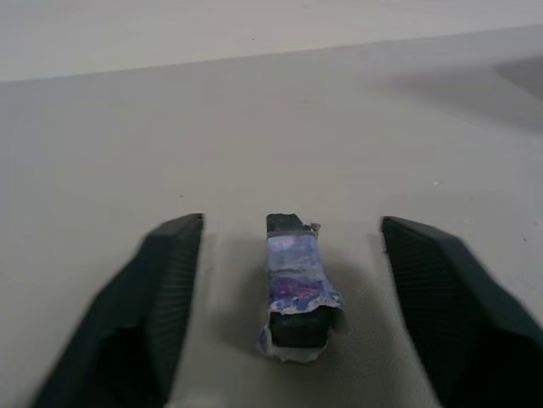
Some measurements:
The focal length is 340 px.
> 20 centimetres — is the small dark paper-wrapped block near 294,290 closer than that to the camera?
Yes.
> How far away does the point at 220,291 sit from the point where this was shot? I need it in cm. Don't use digits.
Ten centimetres.
> Depth to the point at 238,269, please. I need it in cm. Don't use digits.
Eleven centimetres.
> depth of the point at 223,291
I need it in cm. Don't use digits.
Ten centimetres.
> For the point at 298,241 and the point at 466,269, which is farther from the camera?
The point at 298,241.
